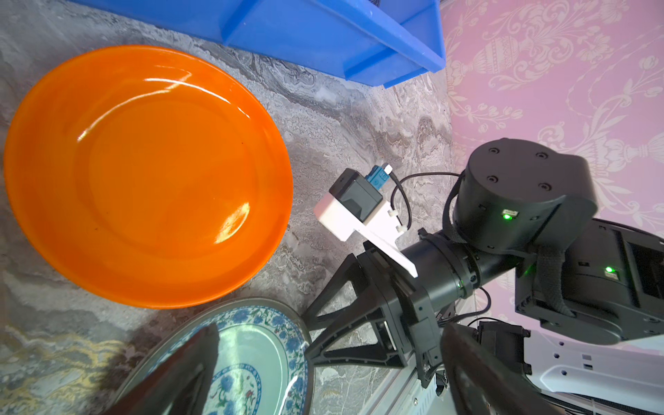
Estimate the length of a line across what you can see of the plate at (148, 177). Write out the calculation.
Real size ≈ 14.0 cm
Opposite edges: (101, 295), (196, 57)
Size in the image = √((196 − 101)² + (295 − 57)²) = 256 px
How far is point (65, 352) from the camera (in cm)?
11.8
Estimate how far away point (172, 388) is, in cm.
6.9
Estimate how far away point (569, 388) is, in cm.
30.1
